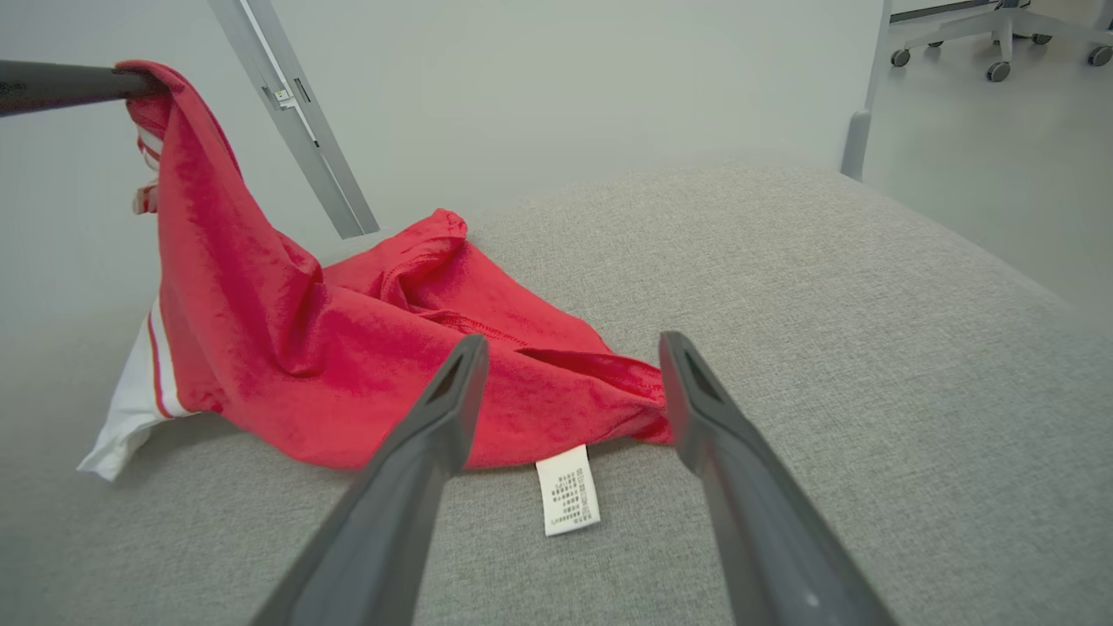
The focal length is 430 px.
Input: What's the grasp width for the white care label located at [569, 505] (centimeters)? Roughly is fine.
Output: I'd put it at 2 cm.
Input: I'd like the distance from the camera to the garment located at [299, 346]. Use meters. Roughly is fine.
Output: Looks like 0.24 m.
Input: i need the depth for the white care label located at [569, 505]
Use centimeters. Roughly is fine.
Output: The white care label located at [569, 505] sits about 19 cm away.
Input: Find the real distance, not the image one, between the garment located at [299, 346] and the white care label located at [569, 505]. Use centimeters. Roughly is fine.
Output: ~17 cm
